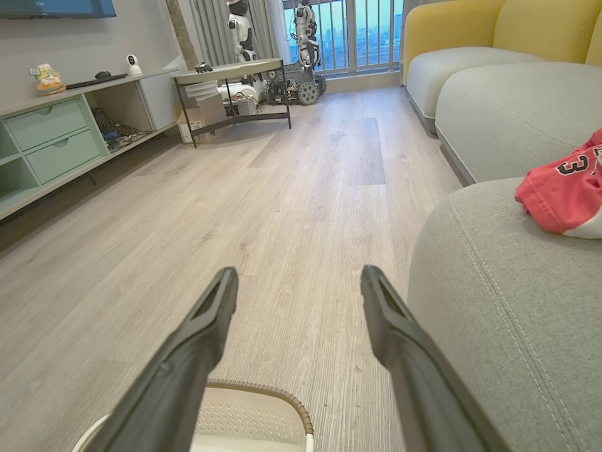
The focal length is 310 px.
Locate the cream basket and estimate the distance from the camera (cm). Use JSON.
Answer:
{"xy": [262, 408], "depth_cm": 46.3}

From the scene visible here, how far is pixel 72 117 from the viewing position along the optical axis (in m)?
1.50

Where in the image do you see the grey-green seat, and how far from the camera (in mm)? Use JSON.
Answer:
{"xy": [554, 339], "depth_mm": 246}

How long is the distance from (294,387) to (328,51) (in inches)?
152.54

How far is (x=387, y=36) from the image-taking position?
3.48 metres

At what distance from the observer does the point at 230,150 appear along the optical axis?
2.13 metres

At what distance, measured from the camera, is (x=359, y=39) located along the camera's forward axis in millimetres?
3554

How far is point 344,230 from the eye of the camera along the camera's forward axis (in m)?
1.08

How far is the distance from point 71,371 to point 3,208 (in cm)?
94.0

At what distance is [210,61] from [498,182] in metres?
3.65

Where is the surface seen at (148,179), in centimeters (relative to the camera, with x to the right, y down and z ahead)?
(-89.6, -26.9, 183.7)

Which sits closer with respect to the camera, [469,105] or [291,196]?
[469,105]

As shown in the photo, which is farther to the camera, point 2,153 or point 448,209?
point 2,153

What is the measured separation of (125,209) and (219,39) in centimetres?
262.1

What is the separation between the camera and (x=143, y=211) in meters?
1.45

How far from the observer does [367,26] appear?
3471 millimetres

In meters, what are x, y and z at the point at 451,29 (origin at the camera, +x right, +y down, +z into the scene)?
(1.170, -1.527, 2.433)

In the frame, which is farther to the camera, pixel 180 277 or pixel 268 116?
pixel 268 116

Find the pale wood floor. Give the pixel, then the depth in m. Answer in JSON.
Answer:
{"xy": [247, 208], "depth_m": 1.330}

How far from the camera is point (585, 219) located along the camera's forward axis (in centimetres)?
28.9
